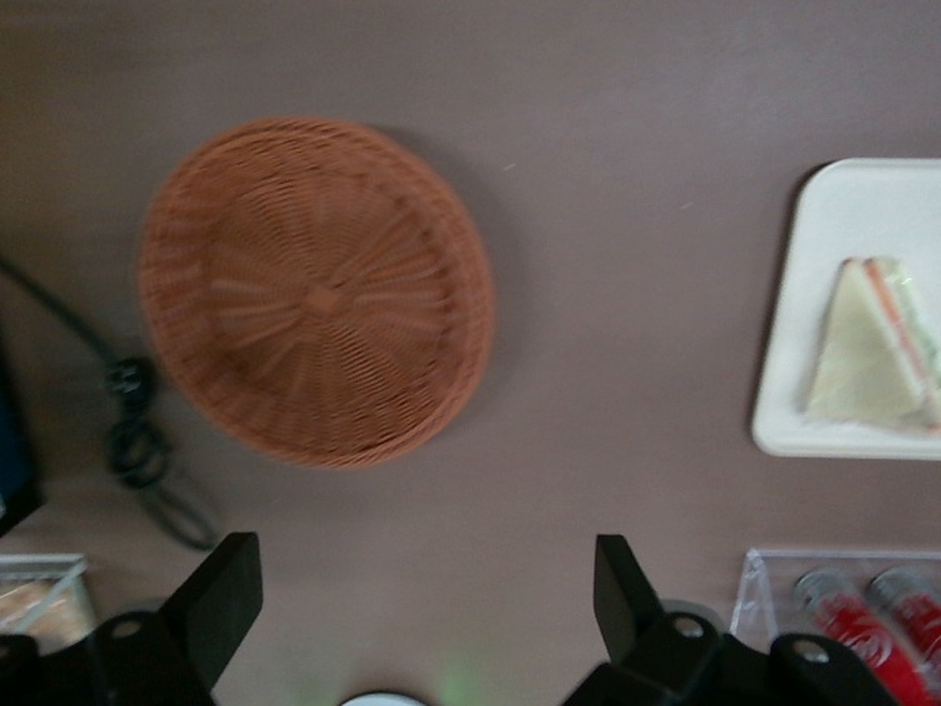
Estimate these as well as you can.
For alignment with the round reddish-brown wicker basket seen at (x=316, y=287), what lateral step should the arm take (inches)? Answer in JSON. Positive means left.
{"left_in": 4.9}

